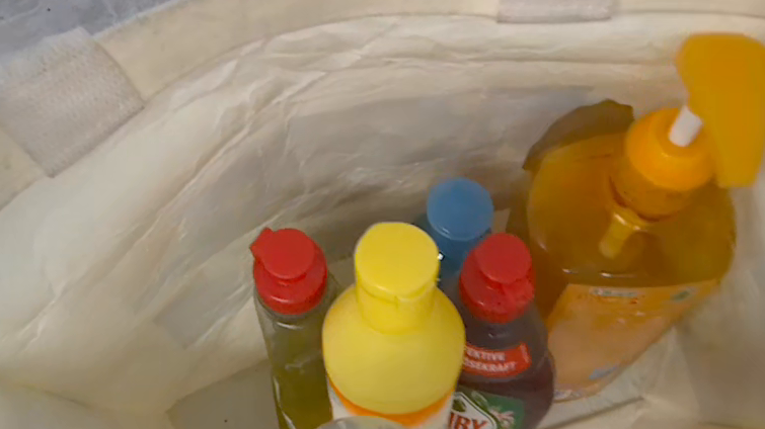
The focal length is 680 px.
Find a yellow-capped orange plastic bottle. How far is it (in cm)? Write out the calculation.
Location: (631, 220)
Opposite edges: (586, 138), (716, 284)
Span in the image = sqrt((716 - 586)^2 + (284 - 138)^2) = 195 px
Physical span: about 8.5 cm
Depth = focal length * physical span / span in the image = 680 * 8.5 / 195 = 29.6 cm
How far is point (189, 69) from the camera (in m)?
0.230
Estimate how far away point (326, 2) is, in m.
0.231
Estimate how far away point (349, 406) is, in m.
0.264
